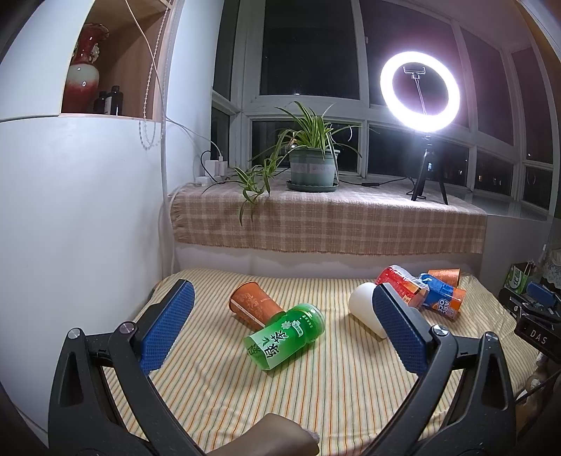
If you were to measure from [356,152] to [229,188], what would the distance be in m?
0.856

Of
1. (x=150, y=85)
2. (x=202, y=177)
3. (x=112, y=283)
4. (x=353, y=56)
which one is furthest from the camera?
(x=353, y=56)

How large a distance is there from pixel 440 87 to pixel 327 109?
704mm

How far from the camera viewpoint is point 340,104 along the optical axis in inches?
41.07

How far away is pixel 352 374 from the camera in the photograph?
243 mm

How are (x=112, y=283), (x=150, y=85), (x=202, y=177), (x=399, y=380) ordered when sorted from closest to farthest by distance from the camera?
(x=399, y=380), (x=112, y=283), (x=150, y=85), (x=202, y=177)

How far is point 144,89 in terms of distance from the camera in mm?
390

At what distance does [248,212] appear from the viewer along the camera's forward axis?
0.496m

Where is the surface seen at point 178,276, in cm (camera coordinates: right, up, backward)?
(-25.9, -13.7, -49.1)

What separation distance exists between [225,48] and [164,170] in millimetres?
930

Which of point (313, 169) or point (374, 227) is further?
point (313, 169)

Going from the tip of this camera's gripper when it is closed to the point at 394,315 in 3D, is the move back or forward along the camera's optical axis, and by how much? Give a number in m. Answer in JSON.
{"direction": "back", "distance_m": 0.051}

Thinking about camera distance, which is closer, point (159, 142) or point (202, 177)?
point (159, 142)

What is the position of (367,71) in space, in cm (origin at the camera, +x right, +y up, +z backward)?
(50.1, 88.0, -96.2)

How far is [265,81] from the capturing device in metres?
1.056

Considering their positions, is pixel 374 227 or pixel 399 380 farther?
pixel 374 227

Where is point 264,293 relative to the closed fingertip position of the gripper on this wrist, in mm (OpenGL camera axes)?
(-28, -86, -223)

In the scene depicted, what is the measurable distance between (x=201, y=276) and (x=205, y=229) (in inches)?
4.61

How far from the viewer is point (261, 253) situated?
1.730 feet

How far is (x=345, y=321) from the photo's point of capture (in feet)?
1.177

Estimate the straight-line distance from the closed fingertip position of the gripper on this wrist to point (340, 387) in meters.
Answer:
0.225

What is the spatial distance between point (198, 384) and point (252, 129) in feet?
4.003

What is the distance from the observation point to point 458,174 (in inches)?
43.16

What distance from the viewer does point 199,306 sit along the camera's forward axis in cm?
38.9

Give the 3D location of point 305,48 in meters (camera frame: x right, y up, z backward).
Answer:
(0.142, 1.031, -0.976)

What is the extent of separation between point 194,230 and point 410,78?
2.479 feet

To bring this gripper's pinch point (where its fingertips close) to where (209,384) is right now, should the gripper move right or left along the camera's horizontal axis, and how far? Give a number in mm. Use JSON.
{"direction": "left", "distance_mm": 97}
